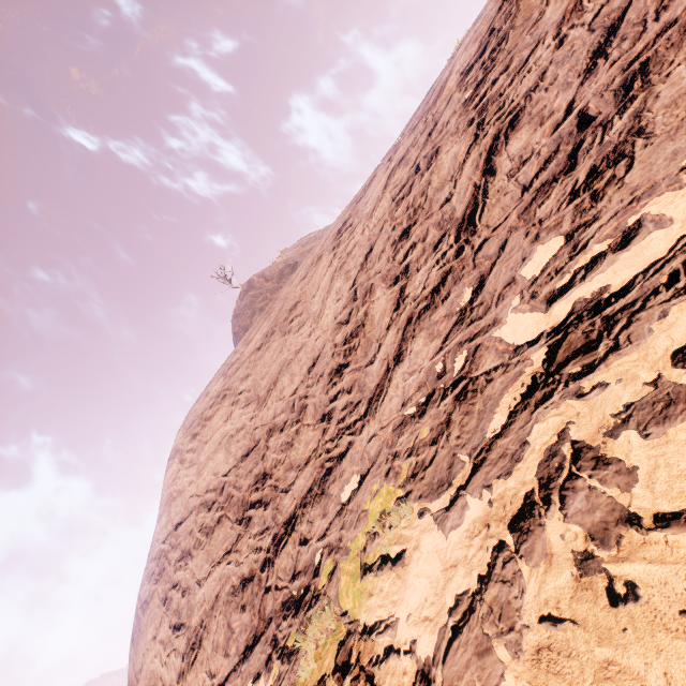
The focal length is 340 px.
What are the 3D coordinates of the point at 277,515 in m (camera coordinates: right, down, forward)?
(-1.23, 3.21, 6.39)

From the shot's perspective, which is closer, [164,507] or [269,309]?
[164,507]

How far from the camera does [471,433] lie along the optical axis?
2920mm

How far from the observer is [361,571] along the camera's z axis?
11.1 feet

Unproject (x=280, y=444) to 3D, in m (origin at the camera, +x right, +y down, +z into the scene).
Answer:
(-1.43, 2.32, 7.84)

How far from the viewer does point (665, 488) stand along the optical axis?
1.36 metres

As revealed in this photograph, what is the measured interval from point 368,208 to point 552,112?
550 cm

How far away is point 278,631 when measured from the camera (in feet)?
15.0

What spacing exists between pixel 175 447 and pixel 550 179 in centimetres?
1476

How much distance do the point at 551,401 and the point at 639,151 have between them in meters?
2.29

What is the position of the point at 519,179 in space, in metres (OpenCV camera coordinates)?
(2.22, -2.06, 4.31)

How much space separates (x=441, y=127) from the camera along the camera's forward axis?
23.8 feet

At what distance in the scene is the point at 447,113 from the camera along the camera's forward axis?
7258 mm

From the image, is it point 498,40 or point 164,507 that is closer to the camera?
point 498,40

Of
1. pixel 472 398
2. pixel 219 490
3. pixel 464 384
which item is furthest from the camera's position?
pixel 219 490

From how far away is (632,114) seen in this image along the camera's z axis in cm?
307

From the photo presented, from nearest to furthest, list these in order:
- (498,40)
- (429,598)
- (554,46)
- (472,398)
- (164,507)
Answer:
(429,598)
(472,398)
(554,46)
(498,40)
(164,507)

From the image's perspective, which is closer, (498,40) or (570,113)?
(570,113)

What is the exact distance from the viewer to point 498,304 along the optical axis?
3604 mm

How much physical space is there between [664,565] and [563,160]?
390 cm

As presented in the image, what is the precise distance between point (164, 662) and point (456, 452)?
837cm

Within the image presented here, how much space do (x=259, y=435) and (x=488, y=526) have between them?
24.8 feet

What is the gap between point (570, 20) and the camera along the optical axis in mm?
4637
